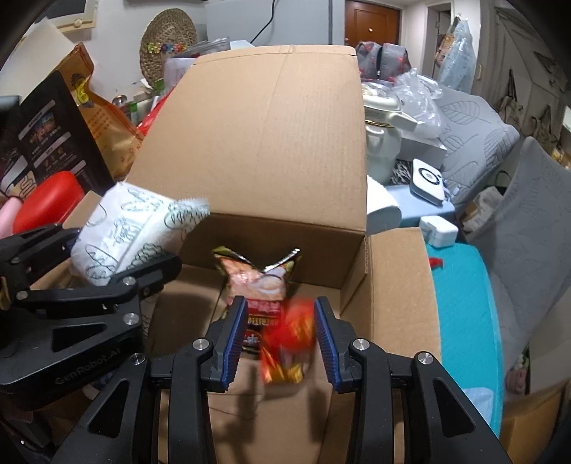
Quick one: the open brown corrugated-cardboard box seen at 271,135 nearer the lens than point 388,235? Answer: no
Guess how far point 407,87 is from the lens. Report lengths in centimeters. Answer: Looking through the camera, point 407,87 is about 30.6 centimeters away.
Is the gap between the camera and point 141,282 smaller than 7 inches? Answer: yes
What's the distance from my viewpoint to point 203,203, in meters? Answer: The depth of point 203,203 is 0.147 meters.
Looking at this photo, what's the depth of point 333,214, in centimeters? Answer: Along the camera's viewing axis, point 333,214 is 15.4 centimeters out.
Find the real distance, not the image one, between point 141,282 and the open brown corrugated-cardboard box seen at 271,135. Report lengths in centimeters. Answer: The Euclidean distance from point 141,282 to the open brown corrugated-cardboard box seen at 271,135 measures 14.9 centimeters.
